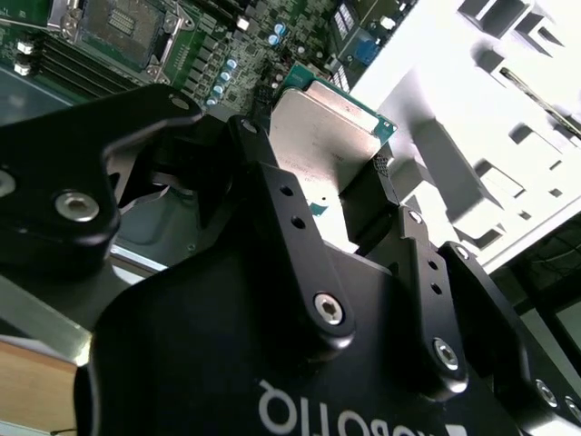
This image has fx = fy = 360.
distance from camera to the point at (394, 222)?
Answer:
12.6 cm
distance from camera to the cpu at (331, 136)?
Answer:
14.5 cm
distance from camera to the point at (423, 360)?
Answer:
7.4 cm
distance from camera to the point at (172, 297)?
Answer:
6.4 cm
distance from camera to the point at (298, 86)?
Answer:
14.4 cm
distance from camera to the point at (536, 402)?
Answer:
8.6 cm
